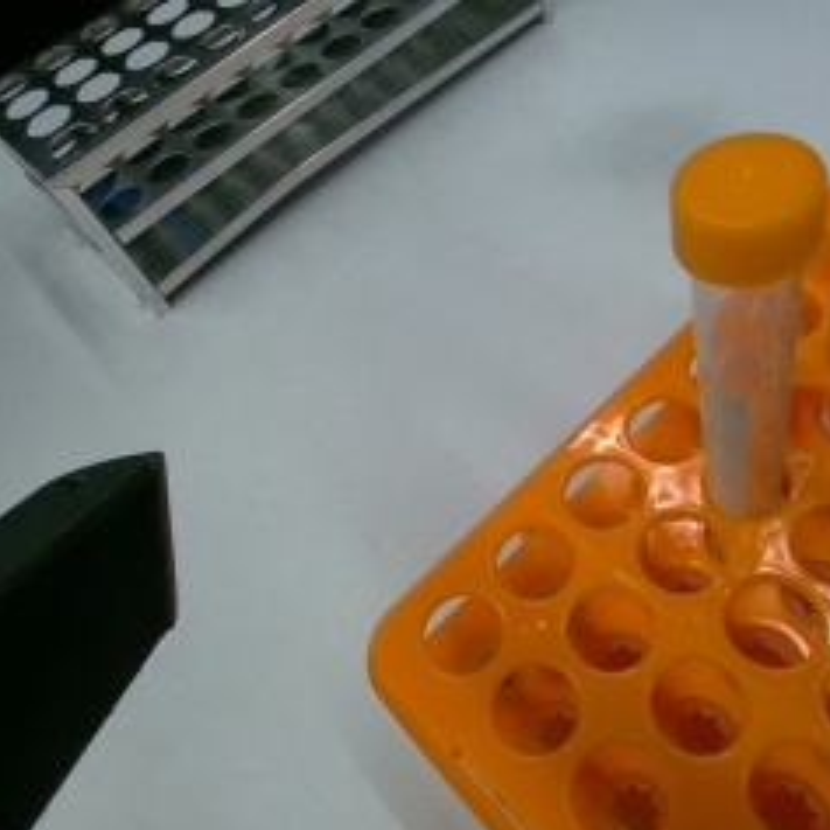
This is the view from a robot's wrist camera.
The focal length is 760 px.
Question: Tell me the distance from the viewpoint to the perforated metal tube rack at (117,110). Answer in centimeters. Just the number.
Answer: 28.6

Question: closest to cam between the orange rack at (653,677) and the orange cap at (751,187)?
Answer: orange cap

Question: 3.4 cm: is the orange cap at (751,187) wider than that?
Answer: no

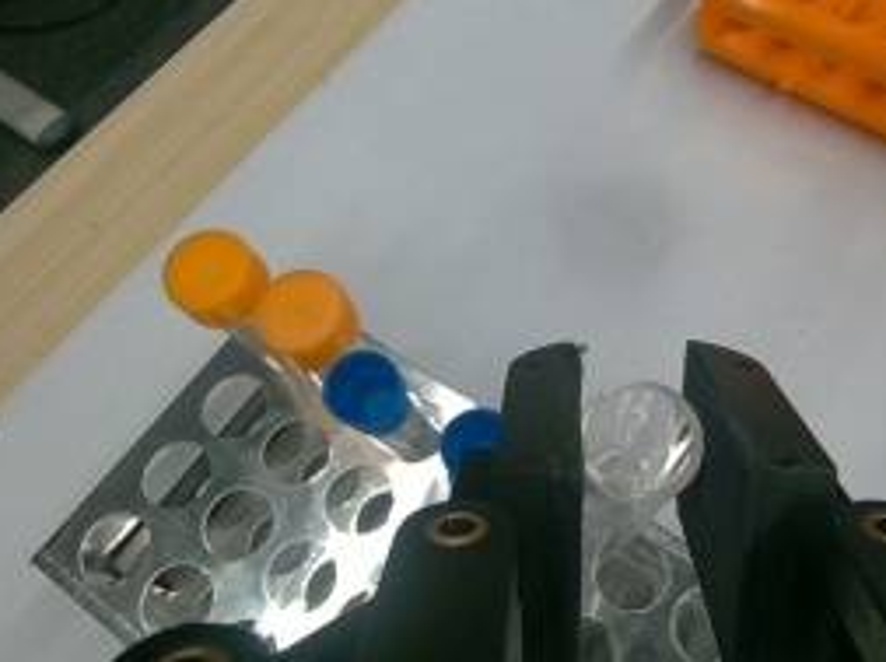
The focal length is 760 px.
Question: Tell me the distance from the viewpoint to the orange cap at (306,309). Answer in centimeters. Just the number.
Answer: 16.5

